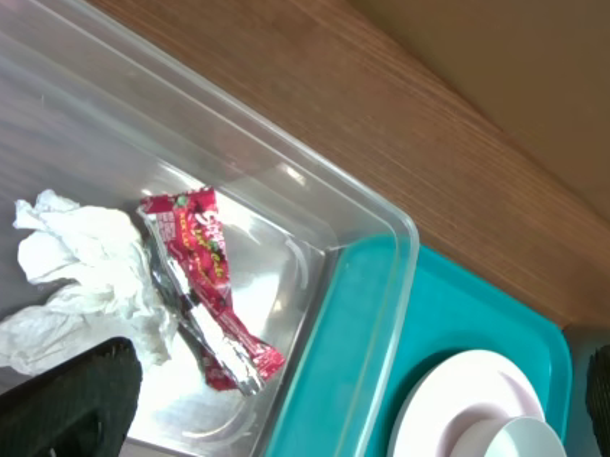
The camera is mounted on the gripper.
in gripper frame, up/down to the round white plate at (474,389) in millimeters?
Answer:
down 270 millimeters
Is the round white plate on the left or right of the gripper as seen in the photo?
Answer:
right
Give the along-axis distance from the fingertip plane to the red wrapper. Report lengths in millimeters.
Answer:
190 millimeters
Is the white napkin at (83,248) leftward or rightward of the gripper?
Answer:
left
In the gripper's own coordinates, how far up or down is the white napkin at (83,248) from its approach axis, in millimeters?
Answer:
down 72 millimeters
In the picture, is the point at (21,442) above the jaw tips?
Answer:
no
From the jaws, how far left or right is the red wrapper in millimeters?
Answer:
left 113 millimeters
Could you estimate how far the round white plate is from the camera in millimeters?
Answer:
423 millimeters
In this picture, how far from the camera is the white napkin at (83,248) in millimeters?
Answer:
269 millimeters
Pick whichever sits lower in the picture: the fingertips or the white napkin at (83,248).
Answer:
the fingertips
